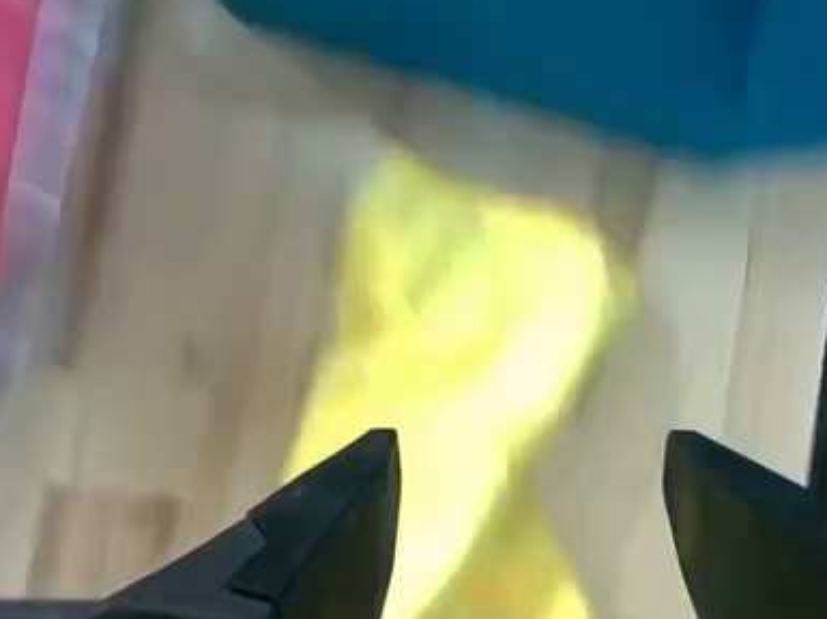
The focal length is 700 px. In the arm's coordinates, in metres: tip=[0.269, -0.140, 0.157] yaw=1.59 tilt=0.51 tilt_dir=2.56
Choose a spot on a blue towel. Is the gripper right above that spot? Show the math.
Blue towel: at (703, 50)
Spot straight below the gripper: (373, 420)
Error right in the image ≈ 0.153 m
Error up in the image ≈ 0.172 m
Image right, in the arm's axes = (cos(yaw), sin(yaw)) = (cos(1.59), sin(1.59)) = (-0.019, 1.000)
Image up, in the arm's axes = (-sin(yaw), cos(yaw)) = (-1.000, -0.019)
Move = error right × image right + error up × image up = 0.153 × (-0.019, 1.000) + 0.172 × (-1.000, -0.019) = (-0.175, 0.150) m
New position = tip + move = (0.269, -0.140) + (-0.175, 0.150) = (0.094, 0.010) m
Distance to move = √((-0.175)² + 0.150²) = 0.230 m
Lined up (within 0.02 m)? 0.230 ≥ 0.02, so no
